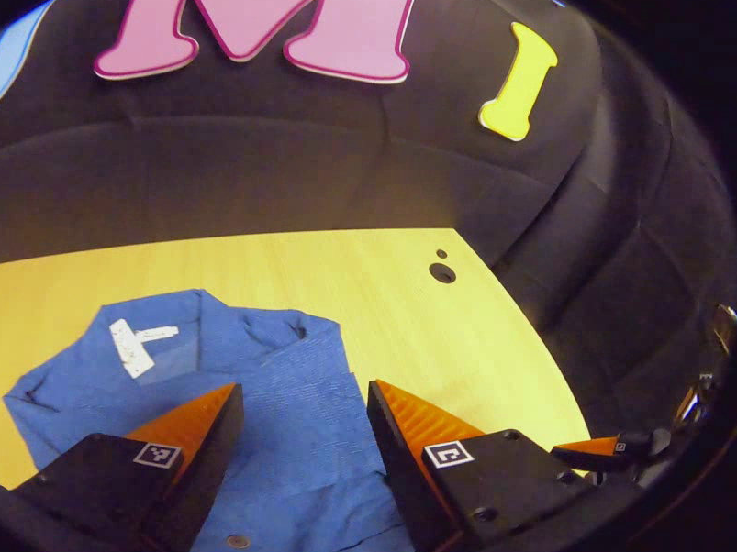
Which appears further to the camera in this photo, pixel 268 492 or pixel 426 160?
pixel 426 160

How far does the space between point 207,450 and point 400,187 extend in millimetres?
456

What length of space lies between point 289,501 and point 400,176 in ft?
1.608

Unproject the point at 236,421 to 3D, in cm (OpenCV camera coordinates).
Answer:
(-6.3, 8.4, 12.0)

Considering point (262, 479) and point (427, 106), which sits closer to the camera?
point (262, 479)

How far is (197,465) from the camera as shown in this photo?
0.202ft

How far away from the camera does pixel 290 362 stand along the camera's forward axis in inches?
12.01

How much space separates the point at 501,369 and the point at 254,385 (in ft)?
1.118

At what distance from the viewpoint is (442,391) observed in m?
0.340

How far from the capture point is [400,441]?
9.2 centimetres

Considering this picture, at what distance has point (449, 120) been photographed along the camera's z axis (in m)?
0.332

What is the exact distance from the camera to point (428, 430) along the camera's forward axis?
0.098 metres

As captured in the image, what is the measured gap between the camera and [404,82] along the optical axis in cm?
28.0

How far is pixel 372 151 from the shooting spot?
37.7cm

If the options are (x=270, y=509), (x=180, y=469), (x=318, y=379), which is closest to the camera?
(x=180, y=469)

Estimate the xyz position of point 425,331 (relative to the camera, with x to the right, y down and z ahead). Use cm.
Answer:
(8.3, 8.7, 40.7)

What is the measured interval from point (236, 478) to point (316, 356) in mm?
179
